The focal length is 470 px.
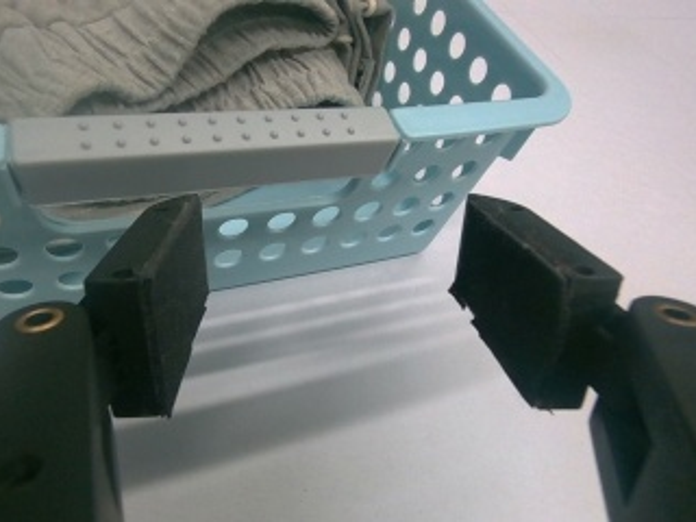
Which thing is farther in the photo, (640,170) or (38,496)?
(640,170)

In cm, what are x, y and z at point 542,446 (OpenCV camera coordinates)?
(6.7, 6.4, 16.8)

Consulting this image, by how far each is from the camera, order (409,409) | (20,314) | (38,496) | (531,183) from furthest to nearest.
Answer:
1. (531,183)
2. (409,409)
3. (20,314)
4. (38,496)

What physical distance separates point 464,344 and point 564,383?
0.100 m

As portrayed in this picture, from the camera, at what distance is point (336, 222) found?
154 millimetres

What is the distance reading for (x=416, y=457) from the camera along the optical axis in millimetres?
153

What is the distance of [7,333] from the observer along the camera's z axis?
0.213 feet

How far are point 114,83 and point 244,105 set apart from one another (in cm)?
4.8

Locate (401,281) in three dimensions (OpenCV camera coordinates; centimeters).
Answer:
(2.1, 0.8, 19.2)

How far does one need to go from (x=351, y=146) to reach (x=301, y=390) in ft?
0.280

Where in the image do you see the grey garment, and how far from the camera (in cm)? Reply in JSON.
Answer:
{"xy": [98, 51], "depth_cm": 15.6}

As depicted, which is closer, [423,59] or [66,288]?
[66,288]

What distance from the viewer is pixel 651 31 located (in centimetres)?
46.0

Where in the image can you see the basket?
[455,98]

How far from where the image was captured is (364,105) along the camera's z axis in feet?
0.652

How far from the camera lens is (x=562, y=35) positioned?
39.3cm

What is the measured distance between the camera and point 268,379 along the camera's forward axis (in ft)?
0.501

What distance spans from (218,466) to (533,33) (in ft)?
1.269

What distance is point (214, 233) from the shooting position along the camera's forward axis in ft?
0.442
